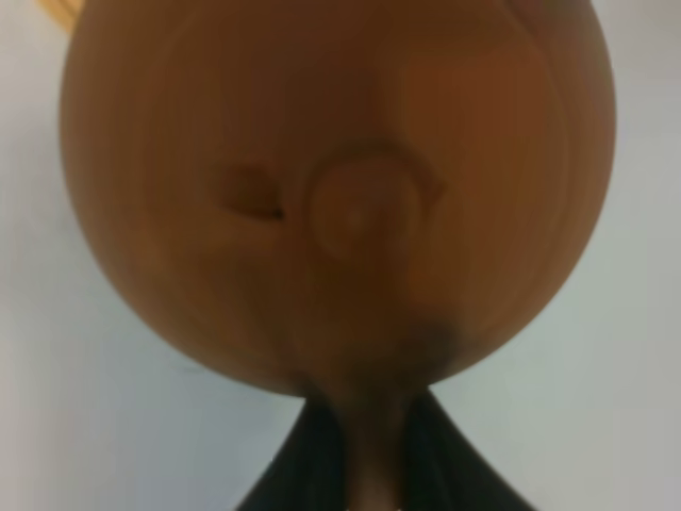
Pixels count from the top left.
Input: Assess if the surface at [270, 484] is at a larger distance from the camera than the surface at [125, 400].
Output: no
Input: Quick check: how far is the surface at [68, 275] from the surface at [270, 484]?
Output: 5.7 inches
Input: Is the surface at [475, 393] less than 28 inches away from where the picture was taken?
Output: yes
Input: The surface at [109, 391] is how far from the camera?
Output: 8.9 inches
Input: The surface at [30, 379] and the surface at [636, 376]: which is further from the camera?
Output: the surface at [636, 376]
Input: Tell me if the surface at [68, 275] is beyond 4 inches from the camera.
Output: yes
